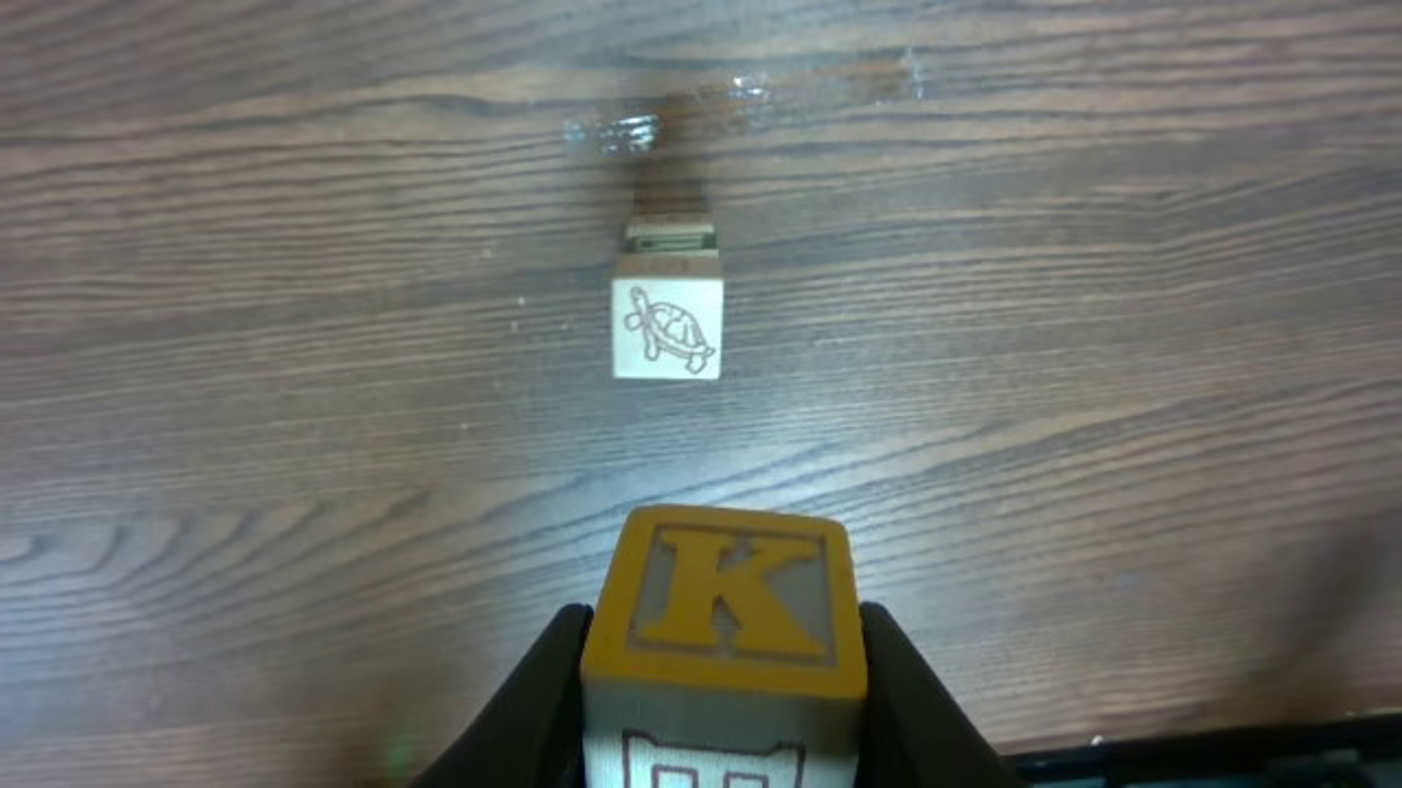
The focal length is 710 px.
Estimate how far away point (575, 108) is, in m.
0.256
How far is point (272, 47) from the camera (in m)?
0.246
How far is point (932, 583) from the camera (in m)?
0.344
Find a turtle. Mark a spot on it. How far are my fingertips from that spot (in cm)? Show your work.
Where the fingertips would meet: at (696, 647), depth: about 9.5 cm
Turtle: at (669, 327), depth: about 19.5 cm
Forward = object depth - fingertip depth = 19.5 - 9.5 = 10.0 cm
Right of the fingertips: about -0.8 cm
Down from the fingertips: about -5.2 cm
Distance = sqrt(forward^2 + right^2 + down^2) = sqrt(10.0^2 + (-0.8)^2 + (-5.2)^2) = 11.3 cm
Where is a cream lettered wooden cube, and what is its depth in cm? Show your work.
Location: (724, 670)
Edges: (585, 646), (862, 646)
Apparent size = 862 - 585 = 277 px
Real size: about 3.0 cm
Depth = focal length * real size / apparent size = 710 * 3.0 / 277 = 7.7 cm
